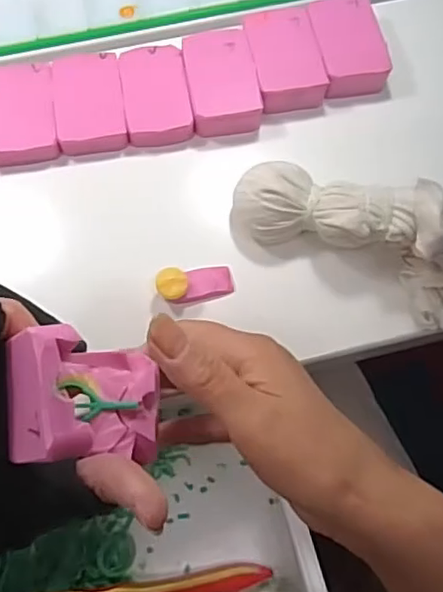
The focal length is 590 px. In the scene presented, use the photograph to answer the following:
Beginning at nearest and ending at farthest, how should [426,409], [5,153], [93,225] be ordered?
[5,153], [426,409], [93,225]

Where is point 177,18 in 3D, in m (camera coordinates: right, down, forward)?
(-0.032, -0.205, 0.419)

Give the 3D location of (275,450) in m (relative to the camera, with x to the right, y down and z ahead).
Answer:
(0.020, 0.058, 0.235)

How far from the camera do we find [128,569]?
0.416 meters

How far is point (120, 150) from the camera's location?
0.389 meters

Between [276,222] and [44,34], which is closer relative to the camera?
[276,222]

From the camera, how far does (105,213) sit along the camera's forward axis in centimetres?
72.8

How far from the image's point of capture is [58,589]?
40.1cm

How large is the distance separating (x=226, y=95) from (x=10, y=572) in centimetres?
34.9

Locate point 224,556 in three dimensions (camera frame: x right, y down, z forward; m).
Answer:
(0.001, 0.172, 0.417)

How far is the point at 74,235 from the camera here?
0.719 m

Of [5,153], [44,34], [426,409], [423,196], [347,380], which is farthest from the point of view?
[426,409]

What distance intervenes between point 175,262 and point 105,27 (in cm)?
37.9

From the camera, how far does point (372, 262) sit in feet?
1.216

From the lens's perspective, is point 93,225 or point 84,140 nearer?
point 84,140

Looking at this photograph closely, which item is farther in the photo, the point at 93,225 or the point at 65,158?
the point at 93,225

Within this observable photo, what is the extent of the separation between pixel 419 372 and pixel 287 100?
0.374m

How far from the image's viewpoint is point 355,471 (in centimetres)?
24.4

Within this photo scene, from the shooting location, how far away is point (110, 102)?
383 millimetres

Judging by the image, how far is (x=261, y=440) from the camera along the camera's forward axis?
234 mm

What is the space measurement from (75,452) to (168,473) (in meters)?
0.239

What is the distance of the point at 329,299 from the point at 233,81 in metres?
0.156

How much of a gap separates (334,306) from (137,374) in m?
0.155
